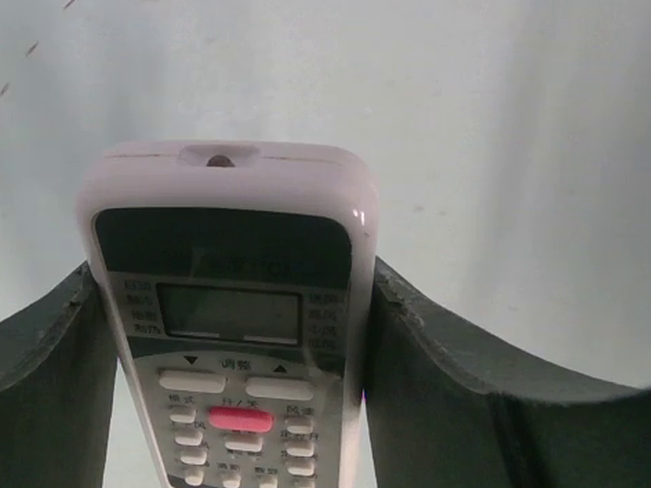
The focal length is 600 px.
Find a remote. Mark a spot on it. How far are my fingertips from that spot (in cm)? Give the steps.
Where the fingertips would meet: pixel (246, 271), depth ~ 14.9 cm
Remote: pixel (229, 319), depth ~ 11.0 cm
Forward = object depth - fingertip depth = 11.0 - 14.9 = -3.9 cm
Right of the fingertips ~ -0.3 cm
Down from the fingertips ~ 0.4 cm
Total distance = sqrt(forward**2 + right**2 + down**2) = sqrt((-3.9)**2 + (-0.3)**2 + 0.4**2) = 3.9 cm
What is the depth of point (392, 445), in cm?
10.5
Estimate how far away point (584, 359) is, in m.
0.331
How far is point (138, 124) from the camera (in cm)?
20.5
